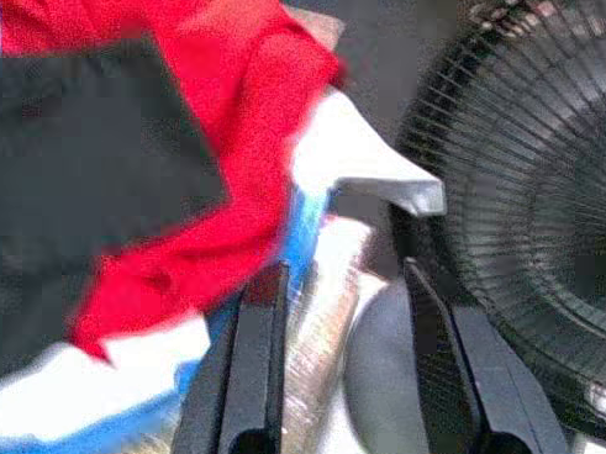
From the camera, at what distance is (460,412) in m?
0.075

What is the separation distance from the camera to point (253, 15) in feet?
0.882

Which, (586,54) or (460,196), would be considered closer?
(586,54)

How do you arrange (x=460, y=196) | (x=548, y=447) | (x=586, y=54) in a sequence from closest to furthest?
(x=548, y=447) < (x=586, y=54) < (x=460, y=196)

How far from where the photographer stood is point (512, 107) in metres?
0.289

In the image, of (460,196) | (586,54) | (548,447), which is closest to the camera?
(548,447)

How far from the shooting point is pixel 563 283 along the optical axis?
0.315 meters

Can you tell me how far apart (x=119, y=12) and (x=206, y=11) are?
54 mm

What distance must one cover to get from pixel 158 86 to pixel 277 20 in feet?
0.249

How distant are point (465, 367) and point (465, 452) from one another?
1.2 cm

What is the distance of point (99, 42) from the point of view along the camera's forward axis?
0.930 ft

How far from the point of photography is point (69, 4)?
11.20 inches

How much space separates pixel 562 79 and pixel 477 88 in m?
0.045

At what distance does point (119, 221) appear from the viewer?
9.66 inches

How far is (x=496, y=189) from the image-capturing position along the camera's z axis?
0.312 metres

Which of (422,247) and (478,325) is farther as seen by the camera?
(422,247)

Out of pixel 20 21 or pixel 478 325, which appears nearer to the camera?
pixel 478 325

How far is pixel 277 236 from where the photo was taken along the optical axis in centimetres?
26.4

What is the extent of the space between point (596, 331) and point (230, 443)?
0.316 metres

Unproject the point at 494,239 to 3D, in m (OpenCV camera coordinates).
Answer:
(0.123, 0.008, 0.321)

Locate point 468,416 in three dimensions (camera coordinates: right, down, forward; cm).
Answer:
(2.4, 2.7, 7.2)

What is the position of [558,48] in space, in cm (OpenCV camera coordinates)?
(13.8, -9.6, 26.6)

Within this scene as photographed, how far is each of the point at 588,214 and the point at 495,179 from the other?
55mm
